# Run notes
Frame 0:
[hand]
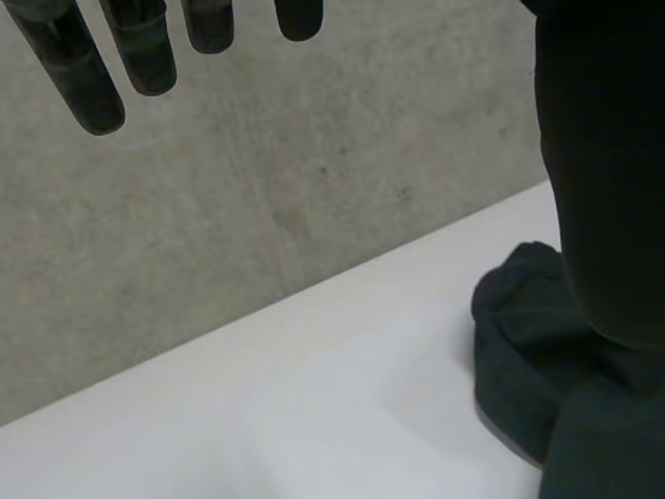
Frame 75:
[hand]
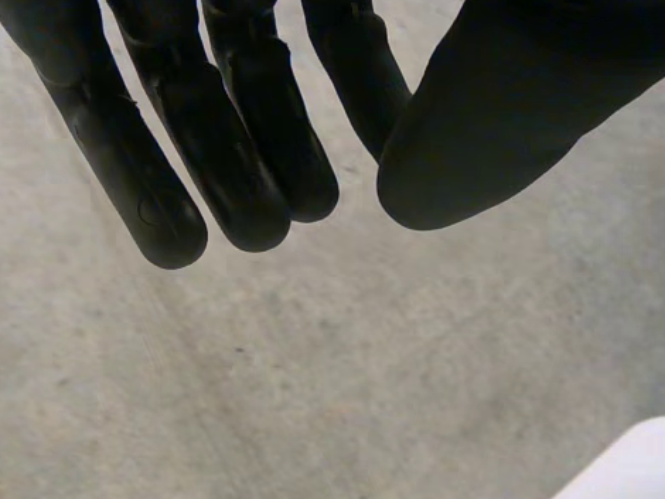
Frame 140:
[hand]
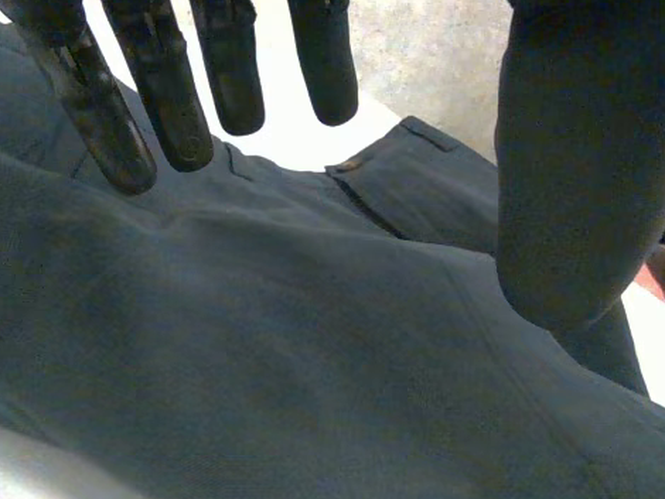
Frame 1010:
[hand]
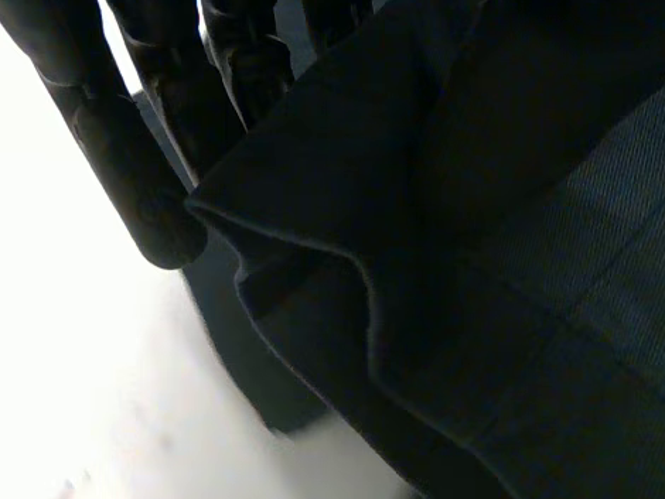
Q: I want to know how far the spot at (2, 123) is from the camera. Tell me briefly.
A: Roughly 45.0 cm from the viewpoint.
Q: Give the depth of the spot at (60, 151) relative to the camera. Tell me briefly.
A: Close to 38.9 cm.
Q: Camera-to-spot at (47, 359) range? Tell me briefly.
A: 27.4 cm, roughly.
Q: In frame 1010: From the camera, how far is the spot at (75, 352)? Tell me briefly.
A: I'd say 26.9 cm.
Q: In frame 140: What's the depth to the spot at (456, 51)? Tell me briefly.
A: Looks like 113.9 cm.
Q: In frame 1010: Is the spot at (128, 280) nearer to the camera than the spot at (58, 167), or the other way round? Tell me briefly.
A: It looks like the spot at (128, 280) is nearer.
